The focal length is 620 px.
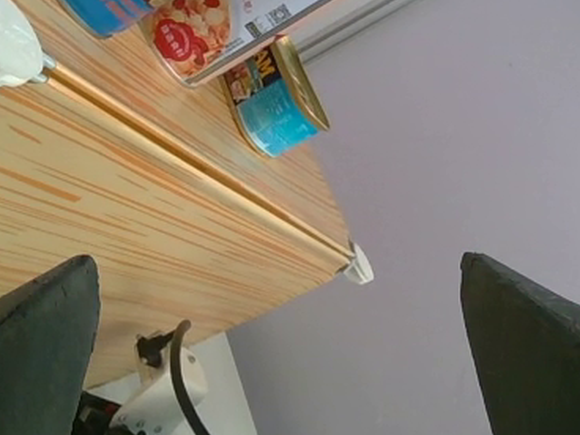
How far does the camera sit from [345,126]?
101.1 cm

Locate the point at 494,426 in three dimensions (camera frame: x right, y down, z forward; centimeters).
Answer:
(4.3, 4.4, 12.9)

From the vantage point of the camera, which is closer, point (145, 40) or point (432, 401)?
point (145, 40)

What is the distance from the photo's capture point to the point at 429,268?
0.917 meters

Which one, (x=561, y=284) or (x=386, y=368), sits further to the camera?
(x=386, y=368)

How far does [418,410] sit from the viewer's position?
886 millimetres

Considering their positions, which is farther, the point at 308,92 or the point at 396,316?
the point at 396,316

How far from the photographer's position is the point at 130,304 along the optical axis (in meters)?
0.440

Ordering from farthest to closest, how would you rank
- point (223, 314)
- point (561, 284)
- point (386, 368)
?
point (386, 368)
point (561, 284)
point (223, 314)

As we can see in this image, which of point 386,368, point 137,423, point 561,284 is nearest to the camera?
point 137,423

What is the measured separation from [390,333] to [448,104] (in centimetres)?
36.3

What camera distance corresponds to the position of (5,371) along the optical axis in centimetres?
9.9

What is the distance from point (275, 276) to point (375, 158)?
53.1 centimetres

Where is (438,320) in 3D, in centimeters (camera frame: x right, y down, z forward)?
(21.6, 14.9, 89.8)

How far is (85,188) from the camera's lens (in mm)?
285

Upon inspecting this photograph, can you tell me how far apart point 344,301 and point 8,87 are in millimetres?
786

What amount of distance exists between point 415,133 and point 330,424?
465 mm

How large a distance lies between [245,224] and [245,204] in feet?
0.093

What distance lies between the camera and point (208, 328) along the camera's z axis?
21.93 inches

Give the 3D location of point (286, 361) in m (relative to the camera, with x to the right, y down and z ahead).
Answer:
(-0.006, 0.225, 0.968)

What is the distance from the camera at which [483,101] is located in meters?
0.935

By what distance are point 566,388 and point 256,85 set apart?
1.179 ft

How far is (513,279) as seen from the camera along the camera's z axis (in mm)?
122
